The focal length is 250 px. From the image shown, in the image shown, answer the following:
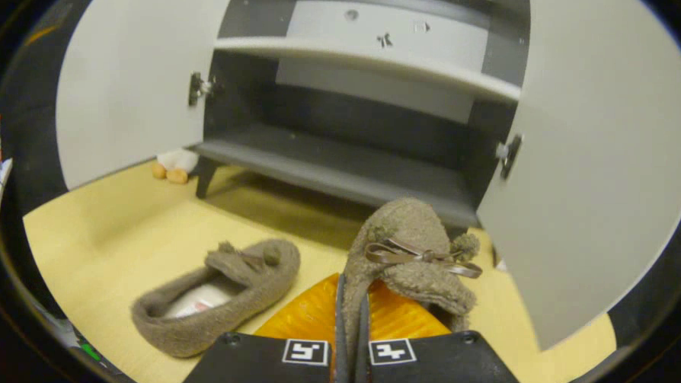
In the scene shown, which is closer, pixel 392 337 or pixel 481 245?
pixel 392 337

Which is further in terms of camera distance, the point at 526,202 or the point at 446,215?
the point at 446,215

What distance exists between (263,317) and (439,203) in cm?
27.1

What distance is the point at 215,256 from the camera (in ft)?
0.658

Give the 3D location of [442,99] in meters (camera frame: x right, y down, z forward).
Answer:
(0.228, -0.233, 0.479)

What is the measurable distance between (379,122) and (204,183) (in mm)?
406

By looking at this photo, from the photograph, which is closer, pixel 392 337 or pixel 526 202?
pixel 392 337

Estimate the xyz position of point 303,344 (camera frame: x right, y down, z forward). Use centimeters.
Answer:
(-1.3, 5.9, 6.7)

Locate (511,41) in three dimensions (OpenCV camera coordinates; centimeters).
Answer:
(29.1, -28.7, 25.9)

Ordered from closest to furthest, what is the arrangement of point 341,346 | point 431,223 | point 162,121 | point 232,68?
1. point 341,346
2. point 431,223
3. point 162,121
4. point 232,68

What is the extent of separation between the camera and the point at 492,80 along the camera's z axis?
226 mm

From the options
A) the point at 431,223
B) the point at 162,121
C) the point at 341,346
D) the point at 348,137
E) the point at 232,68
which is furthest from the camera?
the point at 348,137

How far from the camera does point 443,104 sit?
0.483 m

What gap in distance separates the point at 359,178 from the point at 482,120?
26.6 cm

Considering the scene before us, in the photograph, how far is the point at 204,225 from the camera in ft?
1.176

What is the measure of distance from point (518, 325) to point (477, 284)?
0.114 meters

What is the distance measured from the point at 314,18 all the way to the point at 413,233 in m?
0.623

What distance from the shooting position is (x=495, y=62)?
1.108 feet

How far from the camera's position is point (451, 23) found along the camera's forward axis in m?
0.394

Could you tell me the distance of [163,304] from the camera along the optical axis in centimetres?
16.2

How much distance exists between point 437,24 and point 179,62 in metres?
0.540

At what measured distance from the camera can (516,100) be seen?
8.81 inches

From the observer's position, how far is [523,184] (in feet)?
0.641
